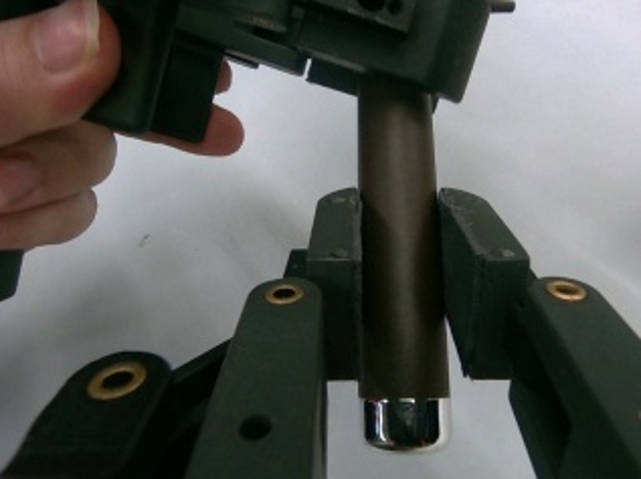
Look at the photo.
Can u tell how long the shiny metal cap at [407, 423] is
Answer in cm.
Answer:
approx. 1.7 cm
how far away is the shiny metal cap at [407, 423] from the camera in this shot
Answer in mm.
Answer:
approx. 86 mm
